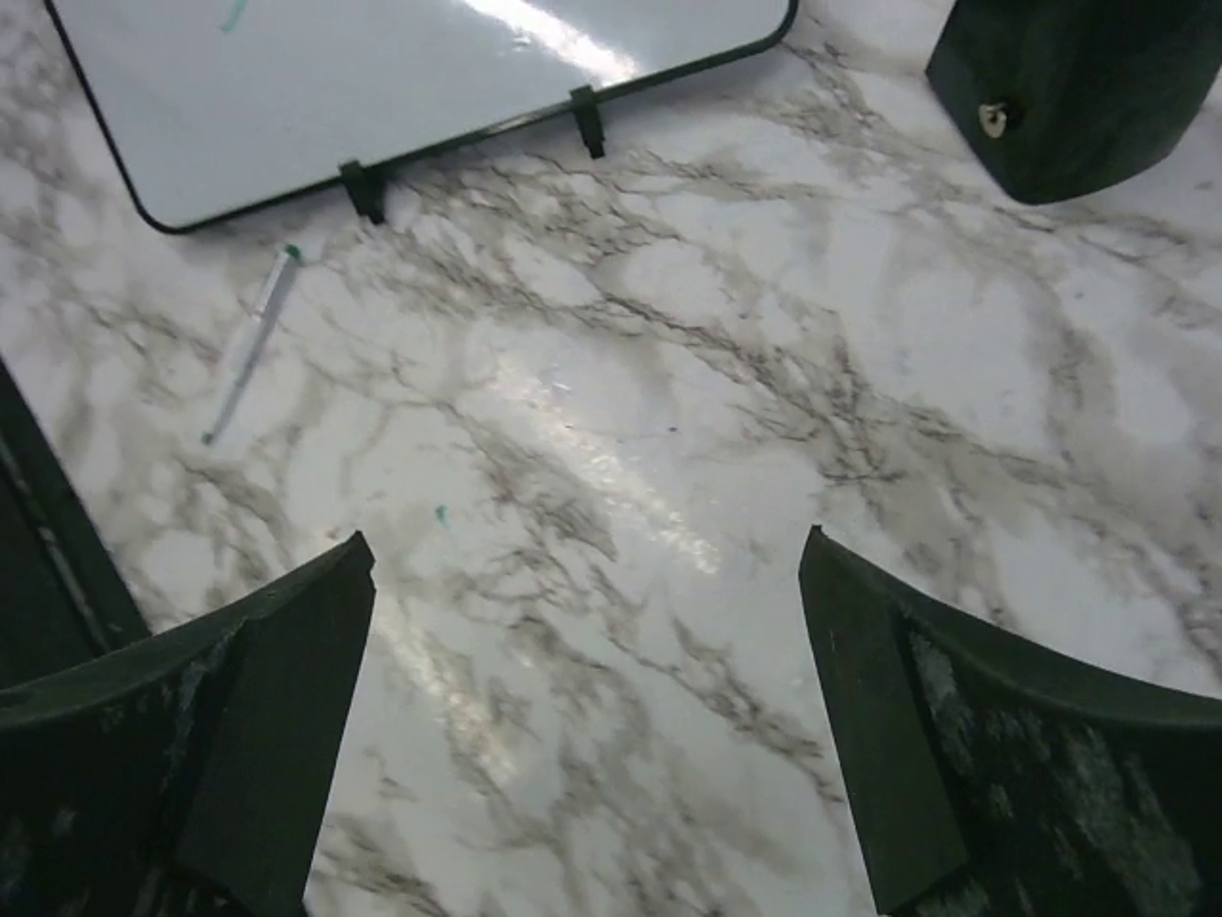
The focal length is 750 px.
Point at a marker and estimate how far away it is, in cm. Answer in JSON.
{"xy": [273, 291], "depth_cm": 46.9}
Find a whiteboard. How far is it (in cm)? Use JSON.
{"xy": [231, 104], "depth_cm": 44.4}
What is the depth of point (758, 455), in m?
0.361
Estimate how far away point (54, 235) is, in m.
0.537
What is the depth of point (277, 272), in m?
0.472
